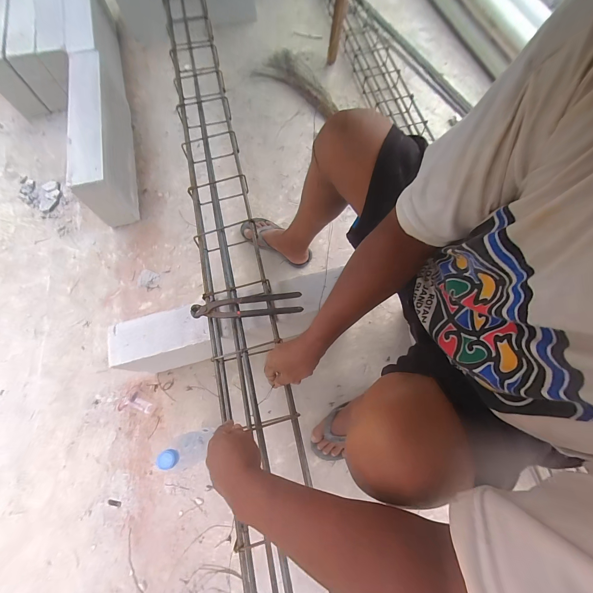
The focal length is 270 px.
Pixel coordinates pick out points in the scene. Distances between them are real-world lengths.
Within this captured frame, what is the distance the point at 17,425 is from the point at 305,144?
1.29 m

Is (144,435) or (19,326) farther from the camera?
(19,326)

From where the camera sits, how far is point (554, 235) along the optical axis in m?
0.20

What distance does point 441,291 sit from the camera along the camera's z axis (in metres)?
0.35

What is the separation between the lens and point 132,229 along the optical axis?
966 millimetres

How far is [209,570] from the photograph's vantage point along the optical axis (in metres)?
0.62

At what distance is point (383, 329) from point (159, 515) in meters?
0.76

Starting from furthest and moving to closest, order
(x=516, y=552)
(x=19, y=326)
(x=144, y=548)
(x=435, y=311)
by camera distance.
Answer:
(x=19, y=326) > (x=144, y=548) > (x=435, y=311) > (x=516, y=552)

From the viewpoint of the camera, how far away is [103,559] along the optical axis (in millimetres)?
637

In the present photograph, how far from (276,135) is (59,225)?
88.1 cm

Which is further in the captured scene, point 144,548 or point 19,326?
point 19,326

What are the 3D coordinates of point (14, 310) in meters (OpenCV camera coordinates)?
(-0.912, 0.046, 0.867)

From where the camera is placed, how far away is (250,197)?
95.6 centimetres

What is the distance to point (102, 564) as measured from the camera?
63.4 centimetres

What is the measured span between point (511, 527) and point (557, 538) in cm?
2.2

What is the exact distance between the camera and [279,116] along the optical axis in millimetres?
1141

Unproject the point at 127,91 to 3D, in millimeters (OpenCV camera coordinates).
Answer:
(-776, -943, 1231)

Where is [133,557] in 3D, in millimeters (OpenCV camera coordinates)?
(-383, 614, 630)

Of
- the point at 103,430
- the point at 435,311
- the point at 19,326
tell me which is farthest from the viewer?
the point at 19,326

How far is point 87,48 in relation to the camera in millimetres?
998

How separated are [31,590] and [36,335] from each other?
0.63 m

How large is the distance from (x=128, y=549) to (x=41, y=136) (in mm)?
1510

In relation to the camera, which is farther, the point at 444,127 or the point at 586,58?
the point at 444,127
